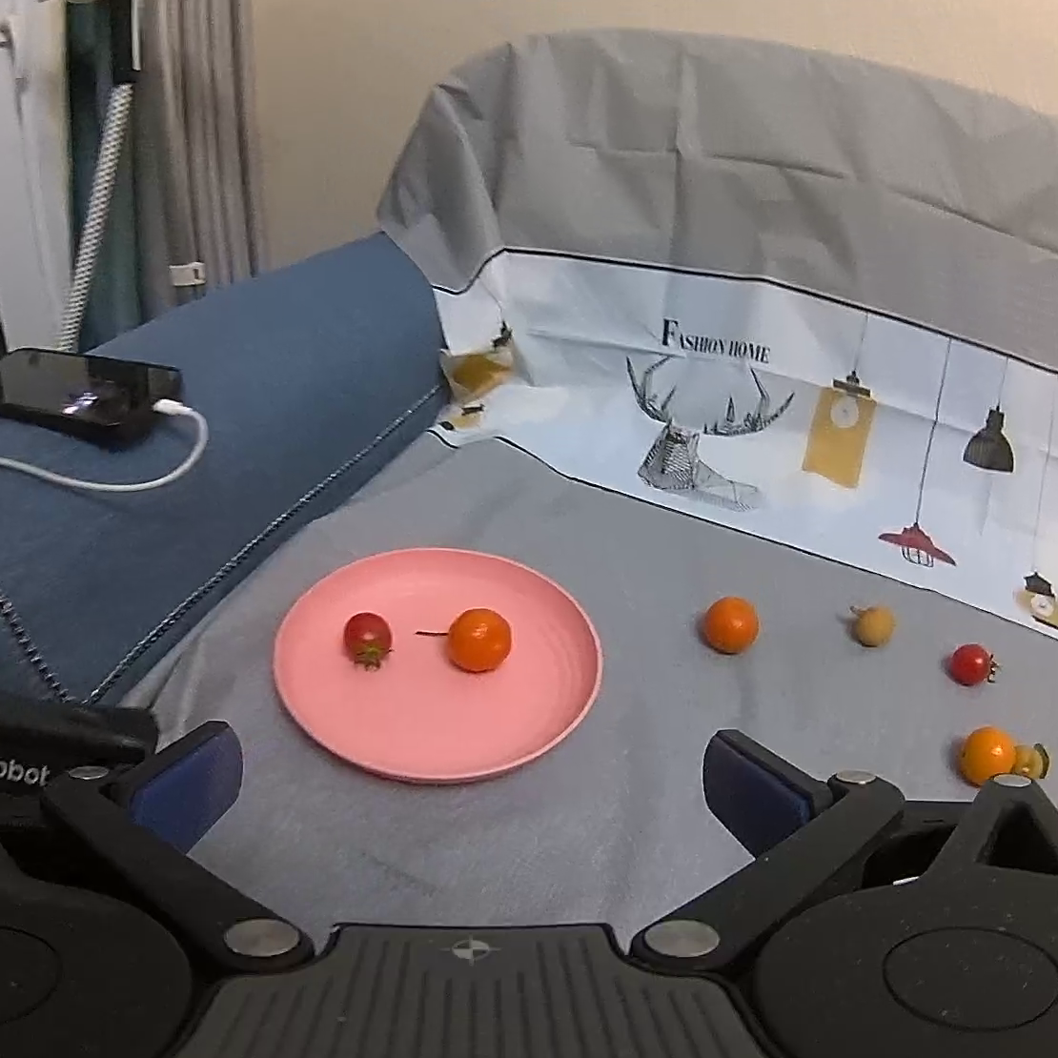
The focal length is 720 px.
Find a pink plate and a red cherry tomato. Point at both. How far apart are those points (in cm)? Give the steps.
Pink plate: pixel (414, 719), depth ≈ 41.5 cm
Red cherry tomato: pixel (366, 638), depth ≈ 44.0 cm
Gap in the image plane ≈ 5.5 cm
Depth gap = 44.0 - 41.5 = 2.5 cm
Distance = √(gap in the image plane² + depth gap²) = √(5.5² + 2.5²) = 6.0 cm
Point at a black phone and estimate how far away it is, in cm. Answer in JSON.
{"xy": [101, 400], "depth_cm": 38.4}
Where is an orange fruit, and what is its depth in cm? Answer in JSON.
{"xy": [731, 624], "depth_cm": 46.8}
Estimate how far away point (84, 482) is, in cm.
34.8
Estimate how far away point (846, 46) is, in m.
0.585
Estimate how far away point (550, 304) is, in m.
0.729
